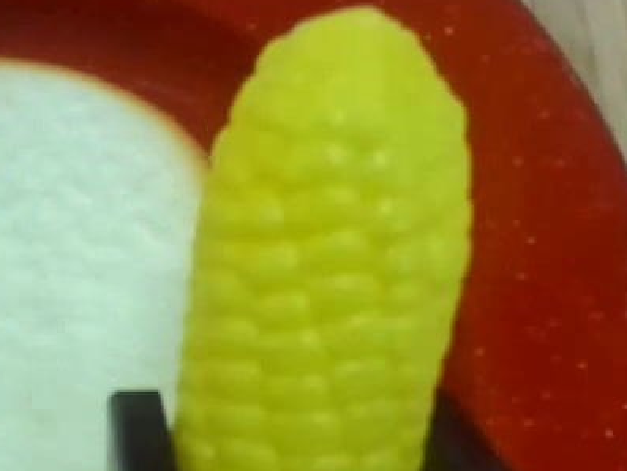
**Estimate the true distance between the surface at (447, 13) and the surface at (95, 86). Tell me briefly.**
The surface at (95, 86) lies at a distance from the surface at (447, 13) of about 65 millimeters.

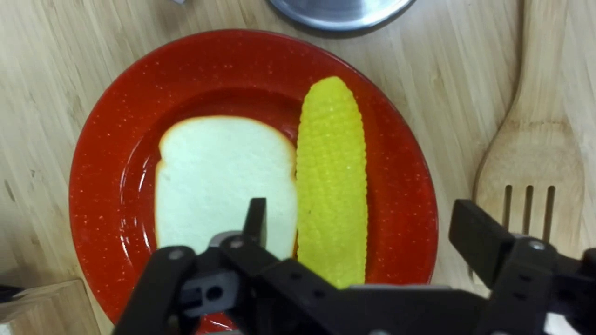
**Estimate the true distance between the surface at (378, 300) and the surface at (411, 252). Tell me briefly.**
The surface at (411, 252) lies at a distance from the surface at (378, 300) of about 133 millimeters.

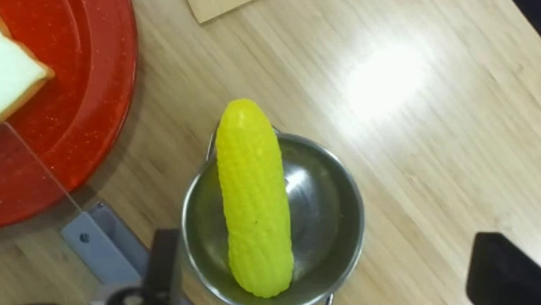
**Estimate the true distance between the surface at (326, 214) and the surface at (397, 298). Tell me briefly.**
The surface at (397, 298) lies at a distance from the surface at (326, 214) of about 88 millimeters.

